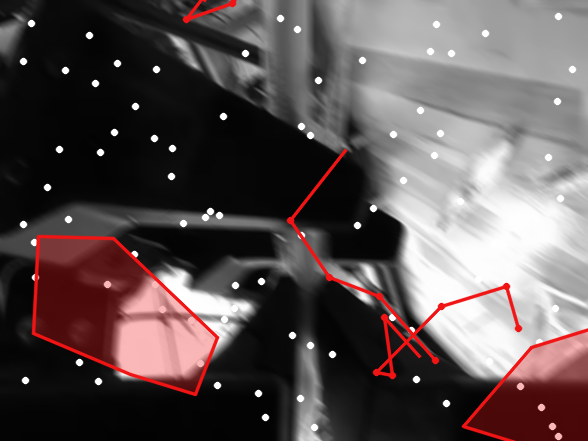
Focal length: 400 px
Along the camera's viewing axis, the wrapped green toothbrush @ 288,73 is 8.5 cm out.
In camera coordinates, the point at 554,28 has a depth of 21.1 cm.
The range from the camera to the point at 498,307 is 44.5 cm.
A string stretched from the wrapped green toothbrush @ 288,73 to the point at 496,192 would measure 29.9 cm.
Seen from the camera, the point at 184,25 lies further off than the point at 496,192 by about 7.9 cm.
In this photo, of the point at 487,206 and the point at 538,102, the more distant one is the point at 487,206.
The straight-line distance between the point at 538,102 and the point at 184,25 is 34.0 cm.
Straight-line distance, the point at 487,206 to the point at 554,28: 17.3 cm.
